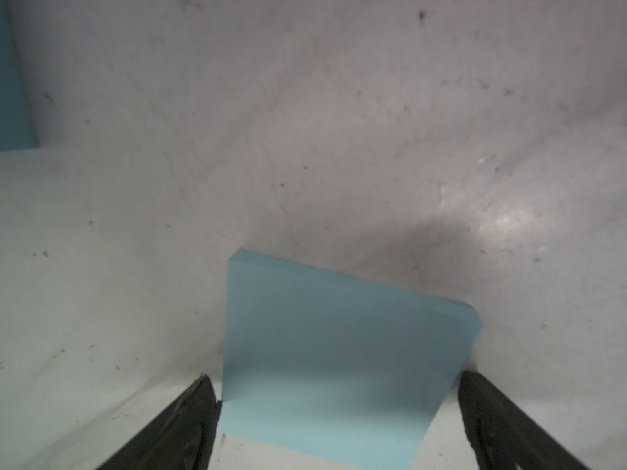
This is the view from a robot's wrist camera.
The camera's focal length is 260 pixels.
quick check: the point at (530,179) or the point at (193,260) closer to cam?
The point at (530,179)

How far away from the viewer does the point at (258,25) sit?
57 millimeters

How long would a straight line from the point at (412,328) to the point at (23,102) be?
117 millimeters

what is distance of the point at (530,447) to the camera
57 millimeters

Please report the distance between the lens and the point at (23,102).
71 millimeters

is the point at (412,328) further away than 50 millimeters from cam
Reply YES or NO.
YES

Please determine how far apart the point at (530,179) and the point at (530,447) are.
59 millimeters

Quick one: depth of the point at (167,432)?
70 millimeters

